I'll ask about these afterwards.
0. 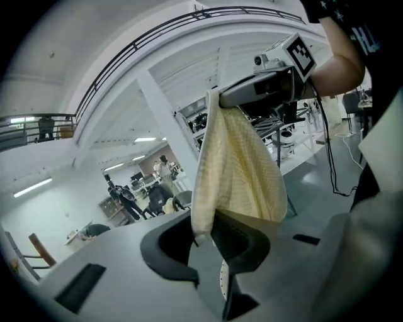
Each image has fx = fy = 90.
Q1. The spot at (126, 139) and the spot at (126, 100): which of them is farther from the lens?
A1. The spot at (126, 139).

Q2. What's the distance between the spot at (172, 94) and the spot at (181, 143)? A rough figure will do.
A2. 2.1 meters.

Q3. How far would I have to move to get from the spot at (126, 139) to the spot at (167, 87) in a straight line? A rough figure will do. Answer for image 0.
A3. 2.6 meters.

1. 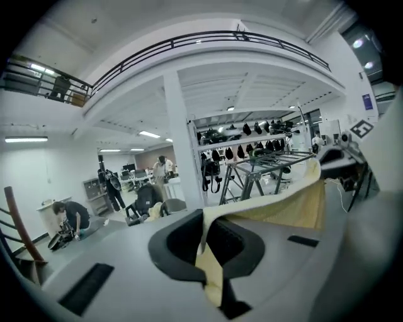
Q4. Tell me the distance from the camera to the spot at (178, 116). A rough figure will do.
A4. 1.1 meters.

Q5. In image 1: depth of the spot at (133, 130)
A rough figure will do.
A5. 3.2 meters.

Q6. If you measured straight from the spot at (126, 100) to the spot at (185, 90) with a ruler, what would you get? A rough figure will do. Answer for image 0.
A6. 1.7 meters.

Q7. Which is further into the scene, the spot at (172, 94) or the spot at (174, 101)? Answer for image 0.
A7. The spot at (174, 101).

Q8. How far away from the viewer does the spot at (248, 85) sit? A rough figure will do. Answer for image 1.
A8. 1.7 meters.

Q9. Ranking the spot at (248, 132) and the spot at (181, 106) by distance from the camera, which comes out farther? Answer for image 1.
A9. The spot at (248, 132).

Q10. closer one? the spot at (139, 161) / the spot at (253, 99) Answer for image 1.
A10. The spot at (253, 99).

